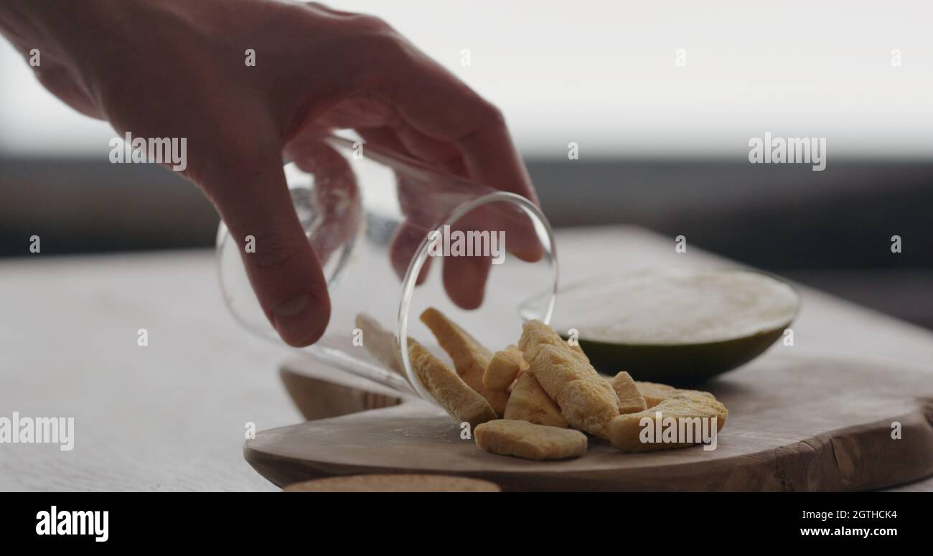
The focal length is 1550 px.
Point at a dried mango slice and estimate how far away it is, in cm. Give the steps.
Position in the image: (667, 410)
Opposite edges: (609, 438), (725, 407)
Span in pixels = sqrt((725 - 609)^2 + (438 - 407)^2) = 120 px
True span: about 3.9 cm
Depth = focal length * true span / span in pixels = 1550 * 3.9 / 120 = 50.4 cm
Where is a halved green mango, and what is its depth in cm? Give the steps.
Position in the image: (675, 321)
Opposite edges: (554, 326), (795, 316)
Span in pixels = sqrt((795 - 554)^2 + (326 - 316)^2) = 241 px
True span: about 9.6 cm
Depth = focal length * true span / span in pixels = 1550 * 9.6 / 241 = 61.7 cm
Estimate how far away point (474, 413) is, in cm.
52.3
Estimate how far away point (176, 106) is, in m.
0.525
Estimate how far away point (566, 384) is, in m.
0.514
